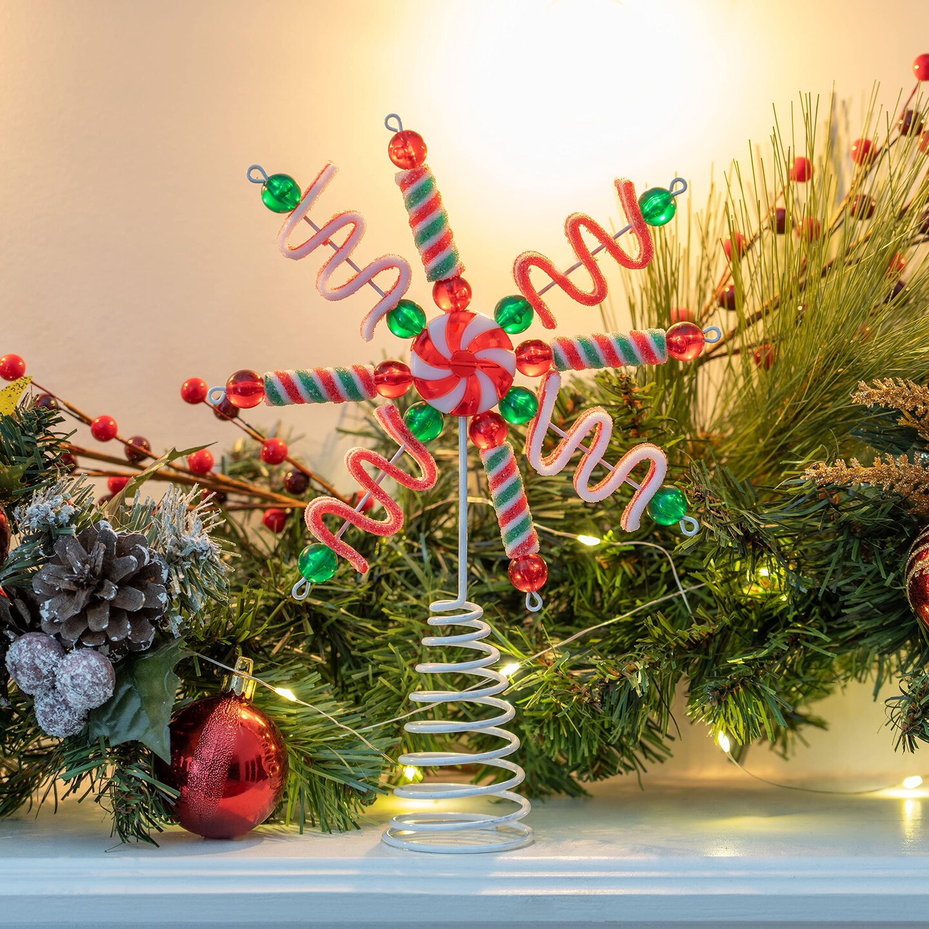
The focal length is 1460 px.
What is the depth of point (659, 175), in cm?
80.6
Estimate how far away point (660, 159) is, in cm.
80.6
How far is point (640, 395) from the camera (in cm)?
71.0
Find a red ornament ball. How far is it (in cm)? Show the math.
Pixel: (224, 768)
Opposite edges: (222, 838), (226, 693)
Apparent size = sqrt((226 - 222)**2 + (838 - 693)**2) = 145 px
Actual size ~ 6.2 cm
Depth = focal length * actual size / apparent size = 1460 * 6.2 / 145 = 62.4 cm
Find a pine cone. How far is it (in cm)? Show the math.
Pixel: (102, 591)
Opposite edges: (33, 580), (167, 601)
Apparent size = sqrt((167 - 33)**2 + (601 - 580)**2) = 136 px
Actual size ~ 5.8 cm
Depth = focal length * actual size / apparent size = 1460 * 5.8 / 136 = 62.3 cm
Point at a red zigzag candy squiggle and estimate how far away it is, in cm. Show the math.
Pixel: (343, 255)
Opposite edges: (300, 202), (389, 311)
Apparent size = sqrt((389 - 300)**2 + (311 - 202)**2) = 141 px
Actual size ~ 6.1 cm
Depth = focal length * actual size / apparent size = 1460 * 6.1 / 141 = 63.2 cm
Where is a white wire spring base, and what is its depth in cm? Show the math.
Pixel: (451, 821)
Opposite edges: (460, 853), (466, 600)
Apparent size = sqrt((466 - 460)**2 + (853 - 600)**2) = 253 px
Actual size ~ 11.0 cm
Depth = focal length * actual size / apparent size = 1460 * 11.0 / 253 = 63.5 cm
